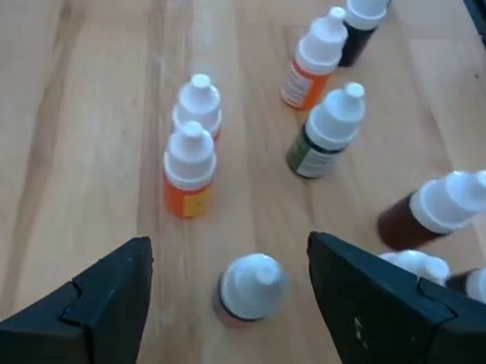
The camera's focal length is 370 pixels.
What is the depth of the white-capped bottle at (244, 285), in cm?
10.6
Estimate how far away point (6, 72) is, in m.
0.180
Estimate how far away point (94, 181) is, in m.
0.158
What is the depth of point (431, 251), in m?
0.153
